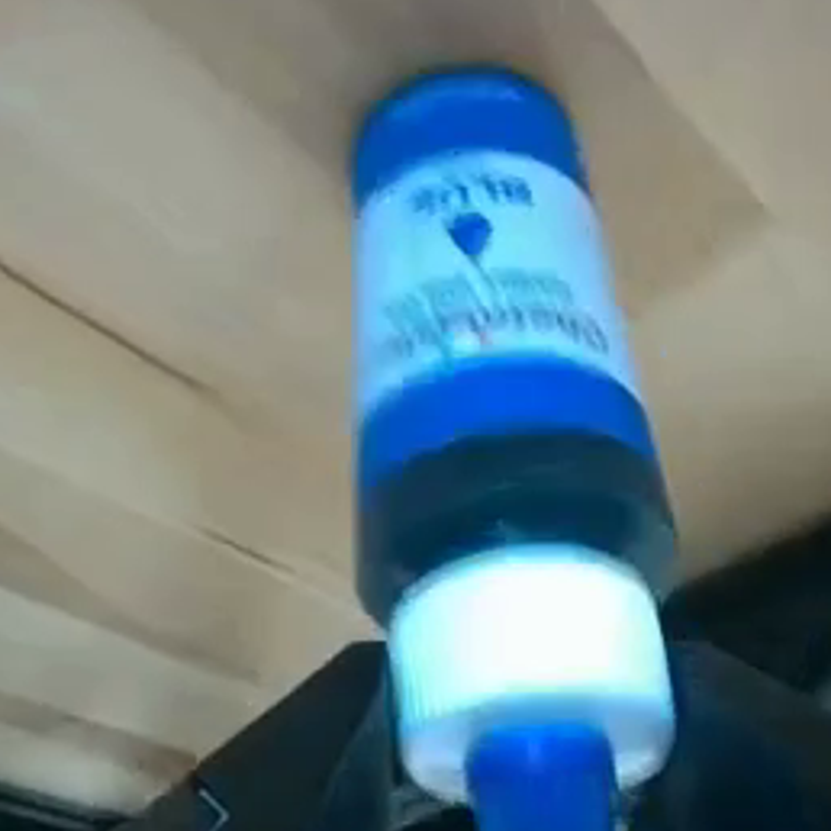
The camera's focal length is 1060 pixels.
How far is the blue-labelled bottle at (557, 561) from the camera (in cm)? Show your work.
Physical size ≈ 3.1 cm
Endpoints: (358, 563), (671, 560)
Size in the image = √((671 − 358)² + (563 − 560)²) = 313 px
Distance = focal length × physical size / size in the image = 1060 × 3.1 / 313 = 10.5 cm
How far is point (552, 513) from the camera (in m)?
0.098
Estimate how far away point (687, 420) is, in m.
0.214
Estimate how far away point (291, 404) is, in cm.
20.1
